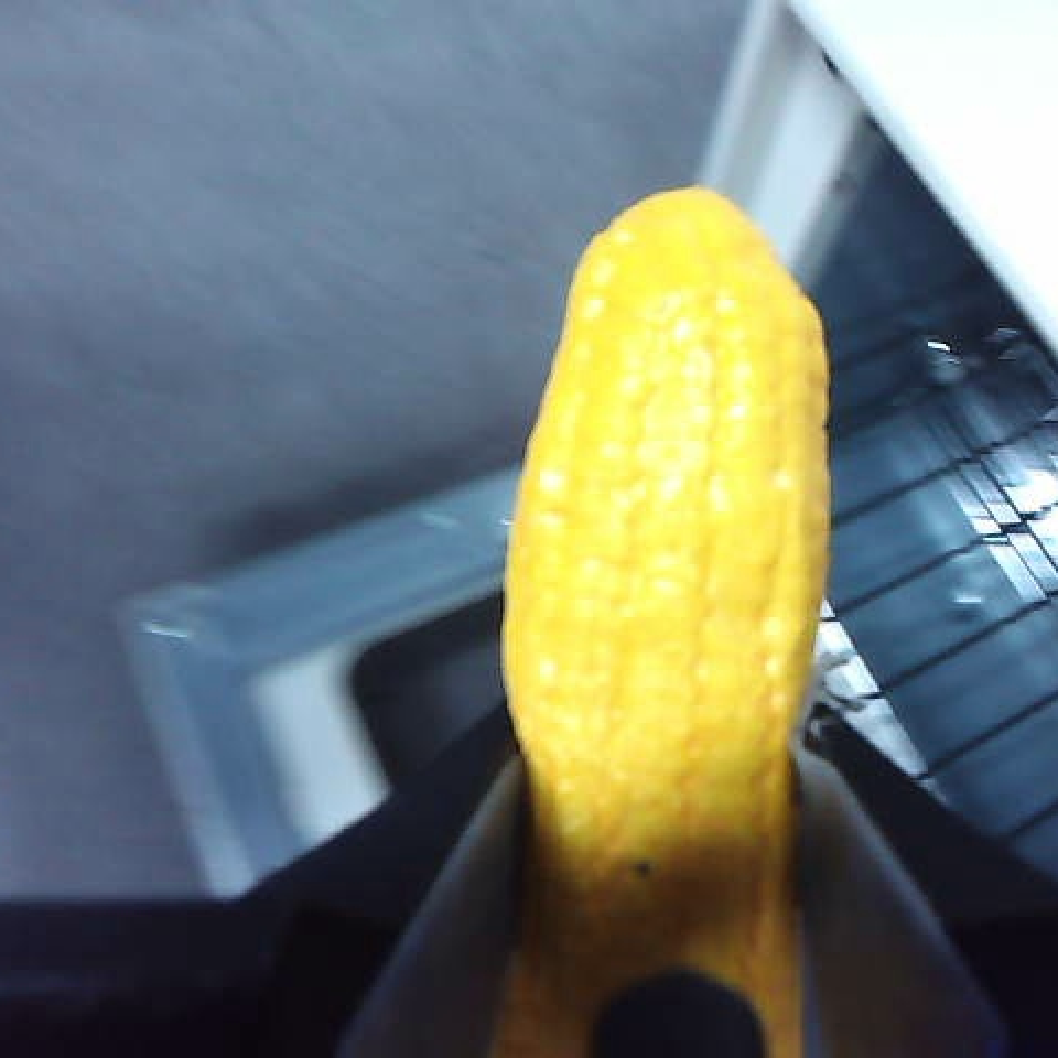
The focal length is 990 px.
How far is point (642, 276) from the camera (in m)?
0.106
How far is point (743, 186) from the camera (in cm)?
24.6
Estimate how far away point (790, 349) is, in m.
0.107
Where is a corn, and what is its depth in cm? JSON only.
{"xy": [668, 541], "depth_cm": 10.1}
